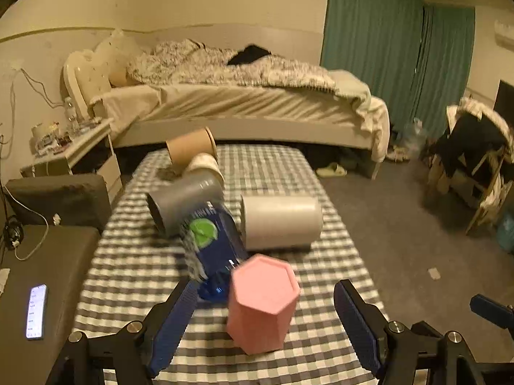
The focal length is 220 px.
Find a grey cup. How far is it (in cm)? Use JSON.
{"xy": [186, 200], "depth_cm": 28.4}
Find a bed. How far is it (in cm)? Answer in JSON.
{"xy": [236, 98], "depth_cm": 110.4}
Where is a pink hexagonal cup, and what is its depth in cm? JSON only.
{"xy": [262, 302], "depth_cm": 15.0}
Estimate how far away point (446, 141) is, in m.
1.121
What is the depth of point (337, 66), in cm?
221.4
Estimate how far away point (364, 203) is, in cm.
131.6
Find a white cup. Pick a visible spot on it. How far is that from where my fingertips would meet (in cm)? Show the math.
Where the fingertips would meet: at (264, 282), depth ~ 13.1 cm
White cup: at (280, 221), depth ~ 26.9 cm
Forward = object depth - fingertip depth = 26.9 - 13.1 = 13.8 cm
Right of the fingertips ~ 1.9 cm
Down from the fingertips ~ -3.7 cm
Total distance = sqrt(forward**2 + right**2 + down**2) = sqrt(13.8**2 + 1.9**2 + (-3.7)**2) = 14.4 cm
